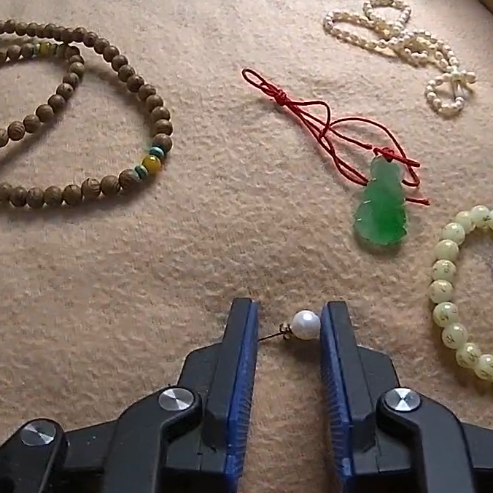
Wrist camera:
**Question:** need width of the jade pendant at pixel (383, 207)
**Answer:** Roughly 1.5 centimeters.

